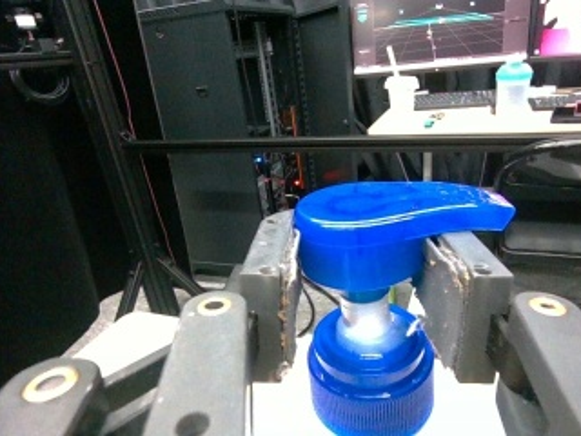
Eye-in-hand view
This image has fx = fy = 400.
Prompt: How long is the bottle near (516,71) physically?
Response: 14.4cm end to end.

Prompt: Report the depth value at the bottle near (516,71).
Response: 101.3cm.

